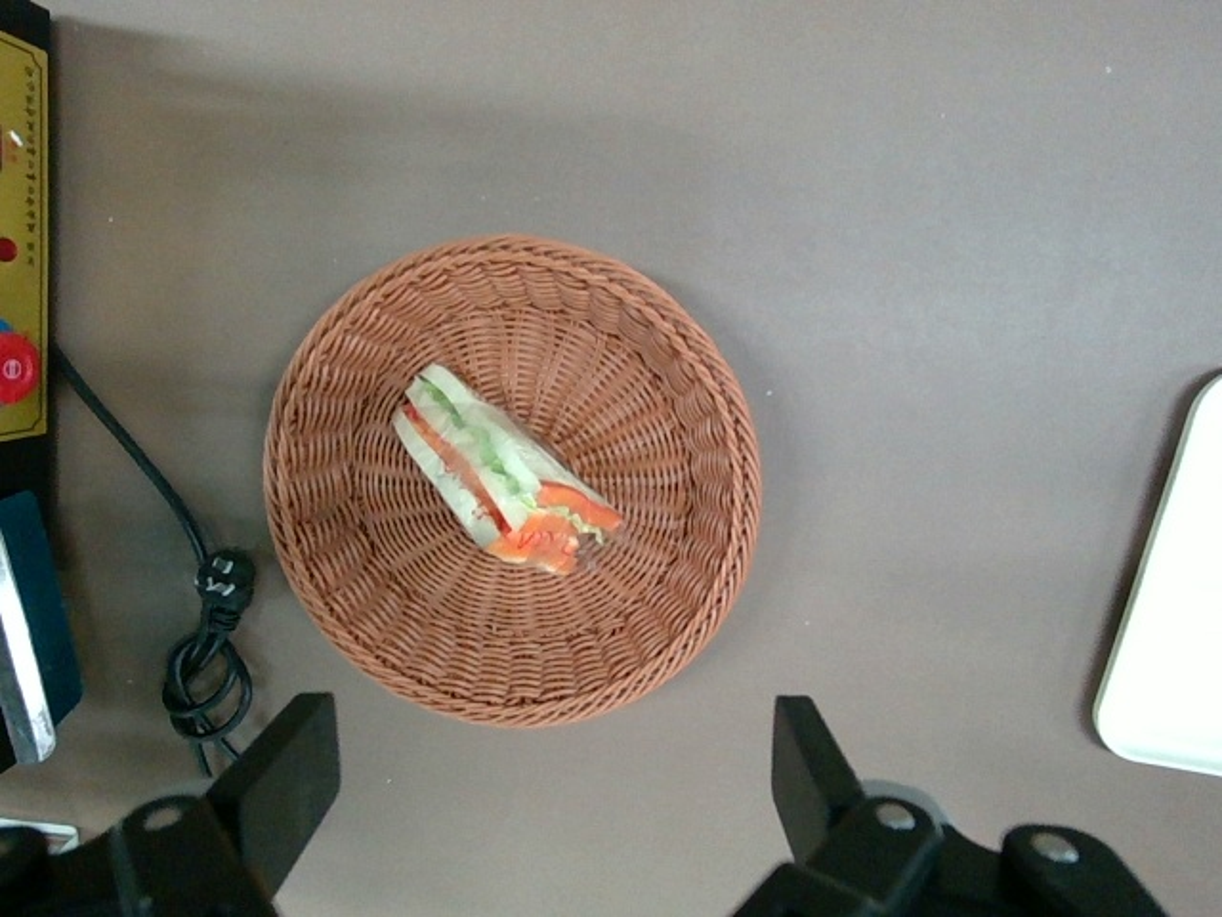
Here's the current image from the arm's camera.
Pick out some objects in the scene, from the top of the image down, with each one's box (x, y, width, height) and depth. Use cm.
1. brown wicker basket: [265, 237, 495, 489]; 45.8 cm
2. wrapped sandwich: [393, 365, 229, 210]; 38.0 cm
3. white plastic tray: [1094, 376, 128, 400]; 49.2 cm

